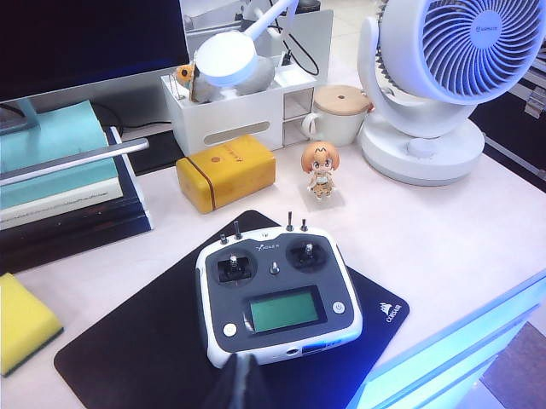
What width must the gripper clear to close on the yellow box at (223, 174)?
Answer:
90 millimeters.
Any idea how wide the controller is?
Answer:
172 millimeters.
Compare the controller with the yellow box at (223, 174): which one is closer to the camera?
Answer:
The controller.
Measure the sponge at (29, 323) to the yellow box at (223, 174), straight line.
Answer:
296 millimeters.
What's the depth to the sponge?
Answer:
419 millimeters.
What is the longest dimension of the yellow box at (223, 174)?
Answer:
152 millimeters.
